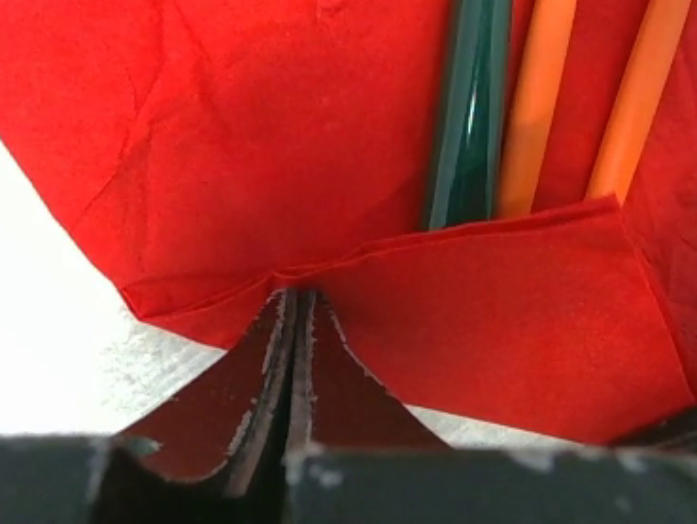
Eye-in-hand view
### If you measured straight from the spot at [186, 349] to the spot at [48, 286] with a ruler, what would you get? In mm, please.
30mm

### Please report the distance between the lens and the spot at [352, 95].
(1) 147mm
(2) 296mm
1

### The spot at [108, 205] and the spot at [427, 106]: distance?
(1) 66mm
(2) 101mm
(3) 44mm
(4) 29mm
1

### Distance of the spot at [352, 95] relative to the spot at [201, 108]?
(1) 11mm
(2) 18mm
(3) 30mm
3

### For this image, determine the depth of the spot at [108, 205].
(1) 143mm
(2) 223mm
1

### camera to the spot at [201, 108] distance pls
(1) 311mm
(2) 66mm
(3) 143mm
3

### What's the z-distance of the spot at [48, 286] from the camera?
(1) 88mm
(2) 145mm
2

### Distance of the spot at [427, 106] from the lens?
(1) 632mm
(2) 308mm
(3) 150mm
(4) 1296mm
3

